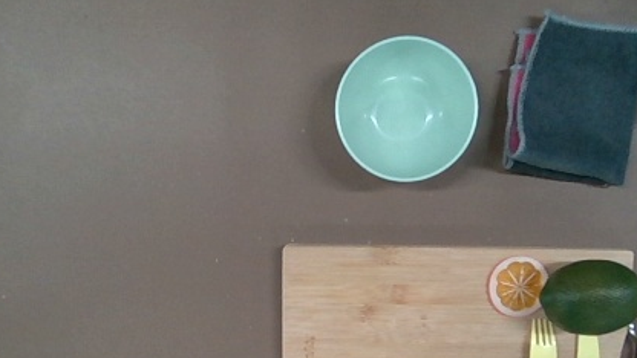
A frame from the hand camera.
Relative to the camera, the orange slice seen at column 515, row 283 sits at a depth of 0.552 m.
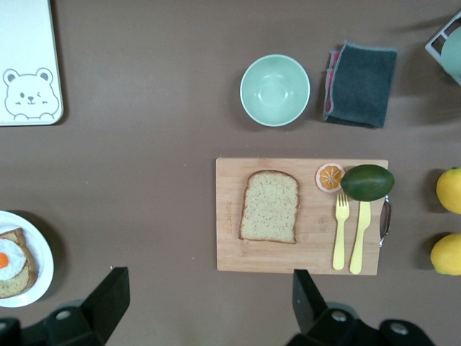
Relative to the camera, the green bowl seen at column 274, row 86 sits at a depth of 0.518 m.
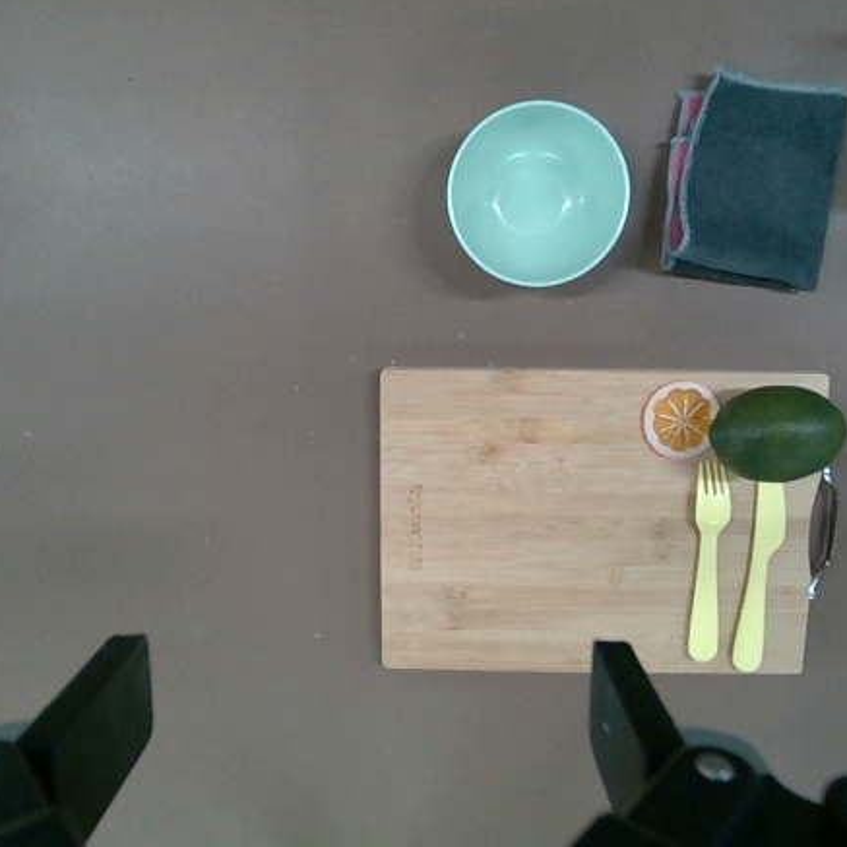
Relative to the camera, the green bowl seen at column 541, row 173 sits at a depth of 0.529 m.
